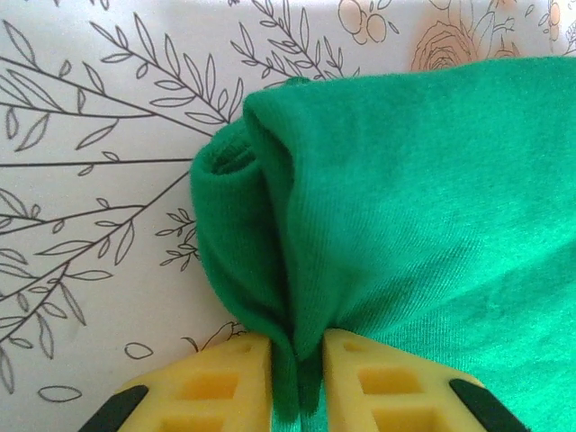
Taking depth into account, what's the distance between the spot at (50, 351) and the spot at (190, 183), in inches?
1.7

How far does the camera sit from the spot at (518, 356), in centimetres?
14.0

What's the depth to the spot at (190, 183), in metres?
0.078

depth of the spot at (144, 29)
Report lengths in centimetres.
7.0

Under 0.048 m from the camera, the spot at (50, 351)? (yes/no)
no

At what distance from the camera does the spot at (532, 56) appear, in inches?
6.1

